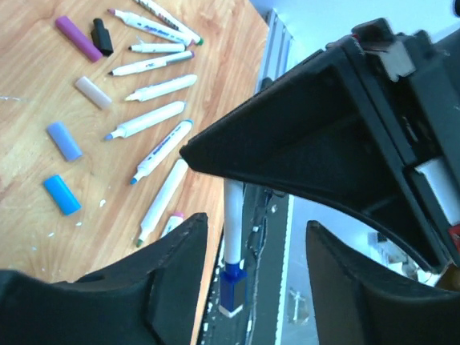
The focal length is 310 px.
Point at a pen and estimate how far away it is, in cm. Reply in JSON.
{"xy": [131, 20], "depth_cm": 33.0}
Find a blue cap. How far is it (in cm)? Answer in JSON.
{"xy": [67, 202], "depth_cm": 23.4}
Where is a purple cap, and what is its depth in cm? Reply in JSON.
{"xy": [65, 25], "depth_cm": 26.8}
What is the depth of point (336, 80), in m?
0.113
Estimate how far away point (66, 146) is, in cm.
24.4
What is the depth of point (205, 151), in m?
0.138
